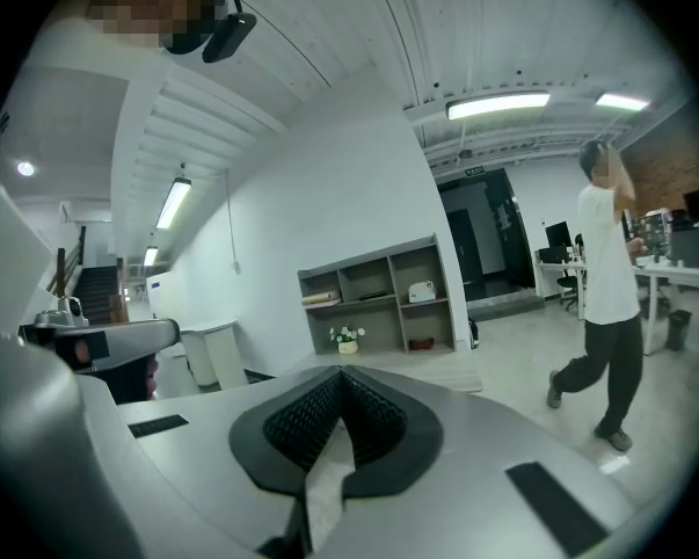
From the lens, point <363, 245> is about 1.025 m away.
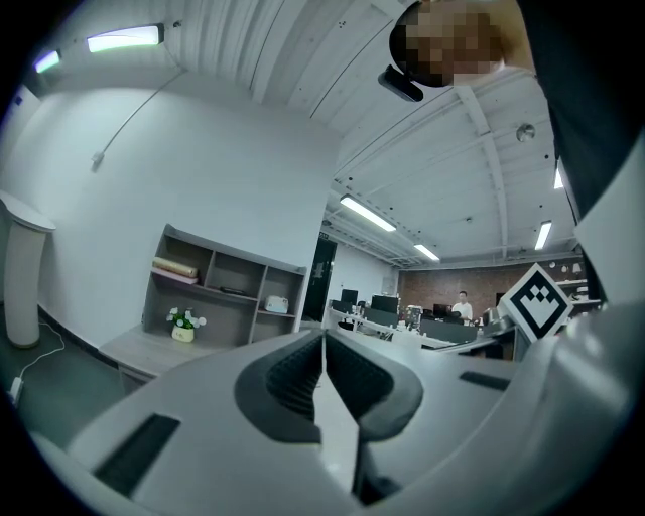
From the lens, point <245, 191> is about 0.885 m away.
